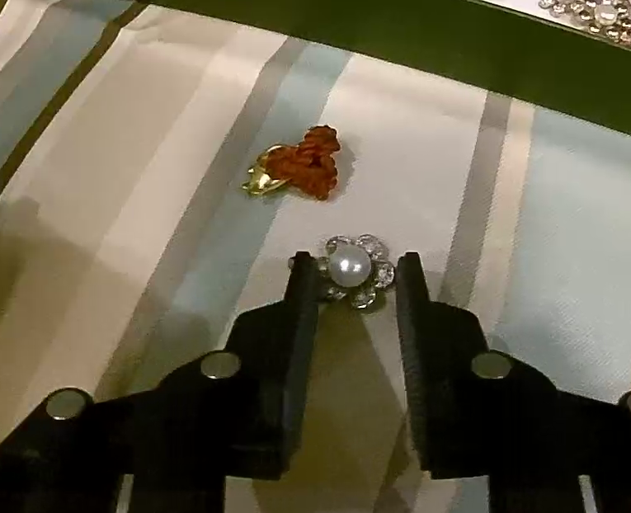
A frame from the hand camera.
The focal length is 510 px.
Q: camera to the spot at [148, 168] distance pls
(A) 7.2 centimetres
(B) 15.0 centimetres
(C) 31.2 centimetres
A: B
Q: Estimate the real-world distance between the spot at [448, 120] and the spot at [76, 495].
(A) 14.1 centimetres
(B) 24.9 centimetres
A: A
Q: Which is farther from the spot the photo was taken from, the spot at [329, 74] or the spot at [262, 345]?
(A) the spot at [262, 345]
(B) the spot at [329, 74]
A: B
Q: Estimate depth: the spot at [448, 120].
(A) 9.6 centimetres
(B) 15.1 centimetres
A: B
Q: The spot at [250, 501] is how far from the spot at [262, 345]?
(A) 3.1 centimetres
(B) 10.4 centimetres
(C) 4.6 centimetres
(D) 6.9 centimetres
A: C
